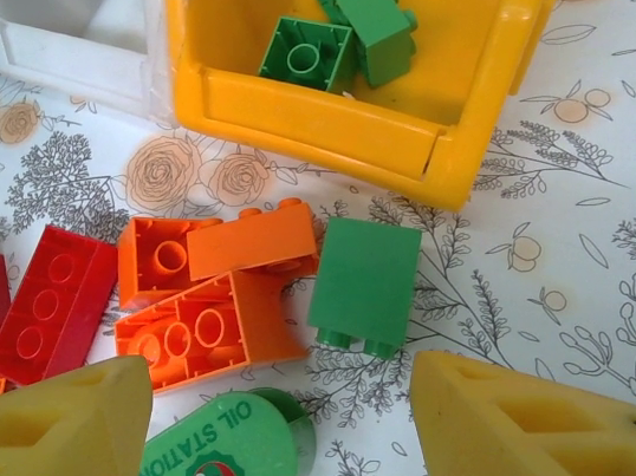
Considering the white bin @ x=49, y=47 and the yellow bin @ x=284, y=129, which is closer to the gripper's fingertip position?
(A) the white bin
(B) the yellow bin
B
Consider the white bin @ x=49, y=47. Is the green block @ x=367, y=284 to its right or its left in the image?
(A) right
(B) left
A
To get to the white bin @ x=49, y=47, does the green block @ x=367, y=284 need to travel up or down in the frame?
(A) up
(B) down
A
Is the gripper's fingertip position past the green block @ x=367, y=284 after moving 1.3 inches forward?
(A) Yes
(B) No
B
